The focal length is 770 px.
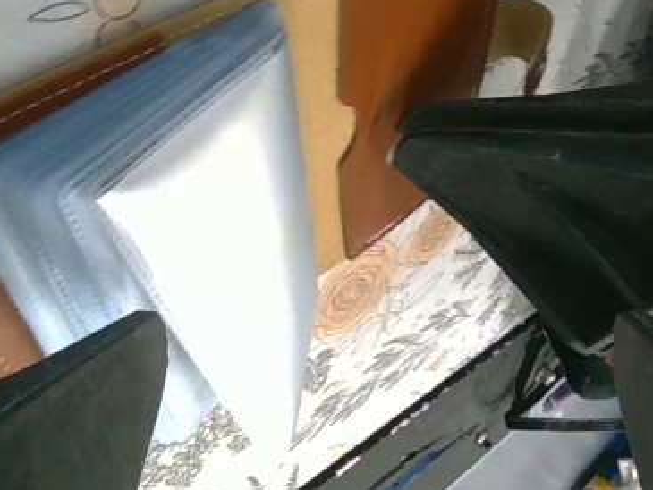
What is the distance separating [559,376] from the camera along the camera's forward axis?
0.468 m

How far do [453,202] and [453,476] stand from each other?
0.311m

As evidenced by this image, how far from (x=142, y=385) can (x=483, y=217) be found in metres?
0.109

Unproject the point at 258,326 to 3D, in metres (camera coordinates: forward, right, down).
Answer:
(0.188, -0.016, 0.019)

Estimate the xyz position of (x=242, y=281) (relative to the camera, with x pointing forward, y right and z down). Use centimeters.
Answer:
(17.4, -1.8, 0.8)

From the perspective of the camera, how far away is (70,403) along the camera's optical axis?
0.109 meters

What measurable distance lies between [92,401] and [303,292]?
92 mm

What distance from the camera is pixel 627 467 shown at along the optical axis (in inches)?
35.83

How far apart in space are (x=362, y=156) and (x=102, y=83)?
0.089 metres

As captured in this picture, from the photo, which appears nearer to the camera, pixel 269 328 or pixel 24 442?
pixel 24 442

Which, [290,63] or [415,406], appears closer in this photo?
[290,63]

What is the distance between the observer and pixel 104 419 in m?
0.121

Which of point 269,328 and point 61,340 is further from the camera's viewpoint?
point 269,328

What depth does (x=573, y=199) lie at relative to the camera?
0.195 meters

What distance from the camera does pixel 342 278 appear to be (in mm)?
259

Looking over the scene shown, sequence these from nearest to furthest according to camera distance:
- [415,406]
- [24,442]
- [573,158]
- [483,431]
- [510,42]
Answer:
[24,442], [573,158], [510,42], [415,406], [483,431]

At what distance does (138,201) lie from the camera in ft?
0.469

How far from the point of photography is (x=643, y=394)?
0.127 m

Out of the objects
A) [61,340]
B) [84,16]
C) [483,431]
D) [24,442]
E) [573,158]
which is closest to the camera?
[24,442]

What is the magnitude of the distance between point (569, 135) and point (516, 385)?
299 mm

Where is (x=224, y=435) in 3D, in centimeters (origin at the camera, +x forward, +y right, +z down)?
(26.3, -3.3, 6.3)

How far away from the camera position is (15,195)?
5.45 inches

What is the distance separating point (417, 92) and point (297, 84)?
48 mm
